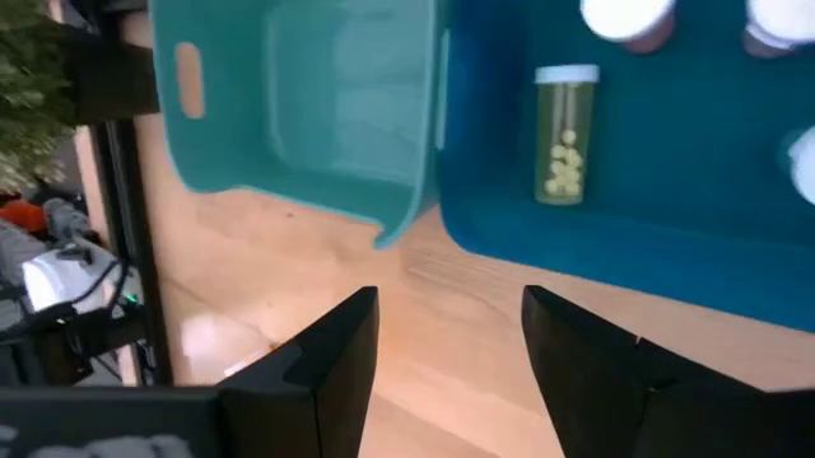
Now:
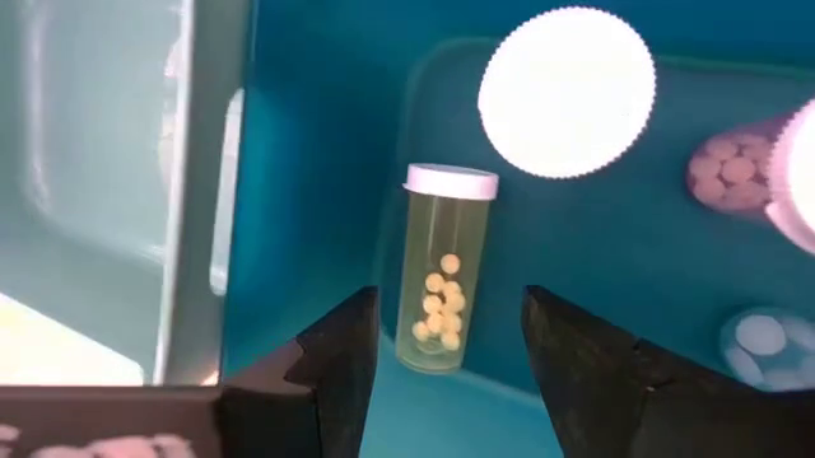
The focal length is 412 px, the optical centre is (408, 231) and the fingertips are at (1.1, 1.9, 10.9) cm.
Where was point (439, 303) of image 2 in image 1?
[562, 166]
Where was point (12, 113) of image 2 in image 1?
[259, 89]
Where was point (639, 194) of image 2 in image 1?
[706, 57]
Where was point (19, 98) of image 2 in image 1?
[262, 78]
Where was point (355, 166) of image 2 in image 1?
[502, 77]
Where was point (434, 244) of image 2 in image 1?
[557, 124]
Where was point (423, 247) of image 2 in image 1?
[549, 127]
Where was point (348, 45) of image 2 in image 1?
out of view
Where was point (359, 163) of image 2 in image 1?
[504, 75]
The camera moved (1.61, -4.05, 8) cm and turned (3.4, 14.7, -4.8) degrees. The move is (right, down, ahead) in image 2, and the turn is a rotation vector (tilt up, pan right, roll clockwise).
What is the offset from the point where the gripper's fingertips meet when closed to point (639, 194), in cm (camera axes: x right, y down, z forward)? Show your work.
Same point in image 1: (706, 57)
Lens distortion: small
Corrected for the turn = (706, 57) rotated by (-3.4, -14.7, 4.8) degrees = (574, 123)
Disparity in y = 123 - 194 = -71 px
Pixels from centre = 123 - 231 = -108 px
Depth = (focal length * move down - pixels from centre * move ahead) / disparity = (412 * (-4.05) - (-108) * 8) / (-71) = (-1668.6 - (-864)) / (-71) = -804.6 / (-71) = 11.3 cm
Right of the camera = (x - centre x) * depth / focal length = (639 - 408) * 11.3 / 412 = 6.3 cm
Down from the camera = (y - centre y) * depth / focal length = (194 - 231) * 11.3 / 412 = -1.0 cm
Offset = (right, down, depth) - fingertips = (6.3, -1.0, 11.3) - (1.1, 1.9, 10.9) = (5.2, -2.9, 0.4) cm
If I closed now, would that point be between the fingertips? no
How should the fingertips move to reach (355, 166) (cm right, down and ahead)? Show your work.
Same point in image 1: (502, 77)
Lens distortion: small
Corrected for the turn = (502, 77) rotated by (-3.4, -14.7, 4.8) degrees = (405, 112)
Disparity in y = 112 - 166 = -54 px
Pixels from centre = 112 - 231 = -119 px
Depth = (focal length * move down - pixels from centre * move ahead) / disparity = (412 * (-4.05) - (-119) * 8) / (-54) = (-1668.6 - (-952)) / (-54) = -716.6 / (-54) = 13.3 cm
Right of the camera = (x - centre x) * depth / focal length = (355 - 408) * 13.3 / 412 = -1.7 cm
Down from the camera = (y - centre y) * depth / focal length = (166 - 231) * 13.3 / 412 = -2.1 cm
Offset = (right, down, depth) - fingertips = (-1.7, -2.1, 13.3) - (1.1, 1.9, 10.9) = (-2.8, -4.0, 2.4) cm
If I closed now, would that point be between the fingertips? no
